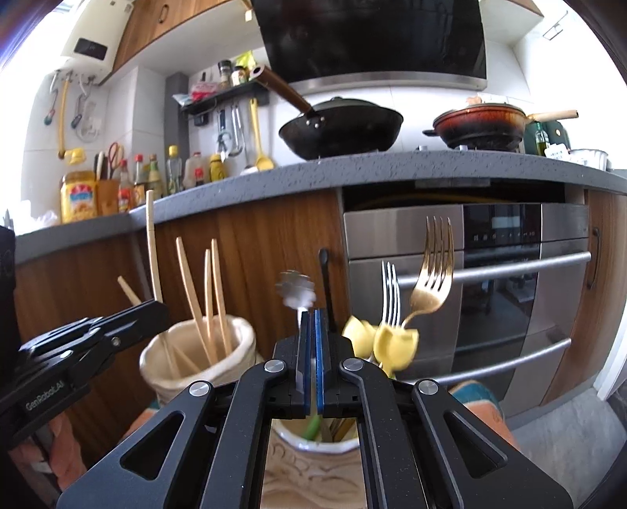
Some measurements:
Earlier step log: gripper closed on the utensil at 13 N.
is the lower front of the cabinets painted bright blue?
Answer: No, it's brown wood-look.
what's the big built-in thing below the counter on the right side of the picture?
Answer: It's a built-in oven-like appliance with a silver front and dark glass.
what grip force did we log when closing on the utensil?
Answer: 13 N
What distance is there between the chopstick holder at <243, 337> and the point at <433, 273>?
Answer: It comes to 0.124m.
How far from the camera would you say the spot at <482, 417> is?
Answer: 0.163m.
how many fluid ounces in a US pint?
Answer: 16 fluid ounces
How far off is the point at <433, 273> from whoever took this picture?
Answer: Close to 0.136m.
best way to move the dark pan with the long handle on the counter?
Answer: Grip it firmly by the handle and keep it level, treating the metal as hot until checked.
